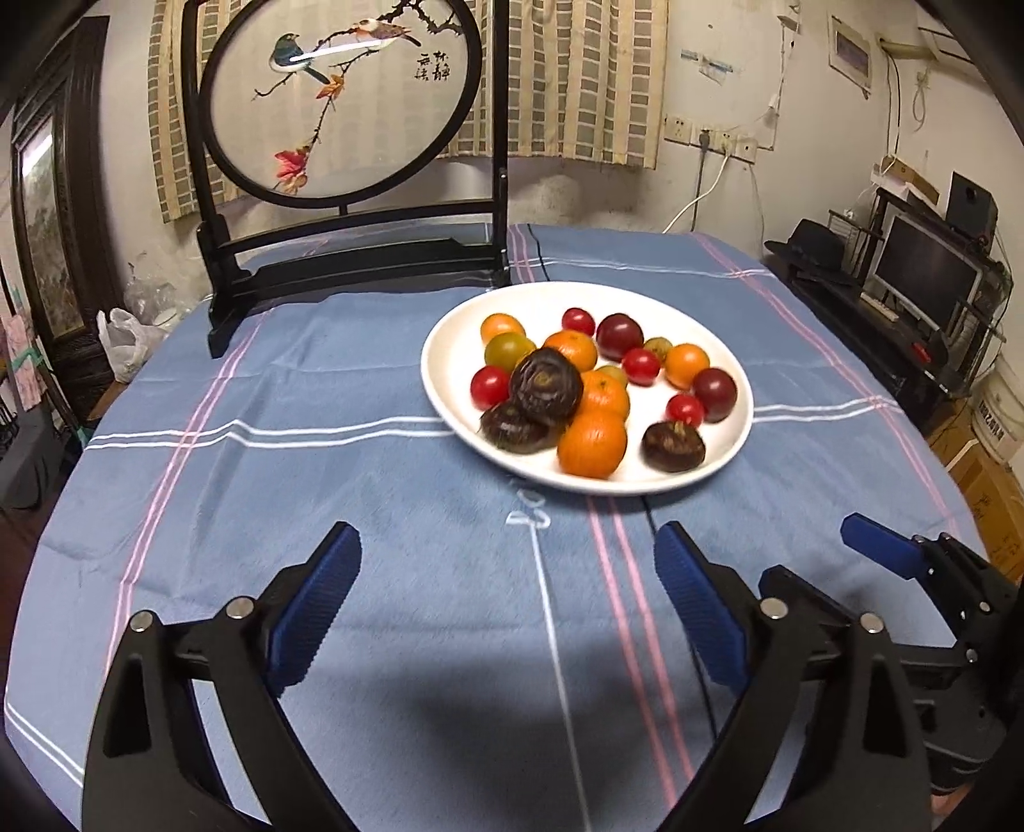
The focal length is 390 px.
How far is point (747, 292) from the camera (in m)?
0.46
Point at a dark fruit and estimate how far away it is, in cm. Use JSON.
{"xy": [670, 446], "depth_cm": 22.3}
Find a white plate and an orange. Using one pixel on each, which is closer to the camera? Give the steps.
White plate: pixel (453, 351), depth ~ 30.9 cm
Orange: pixel (592, 446), depth ~ 20.4 cm
Depths: 20.4 < 30.9
Answer: orange
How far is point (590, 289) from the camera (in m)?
0.37
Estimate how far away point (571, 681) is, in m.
0.15
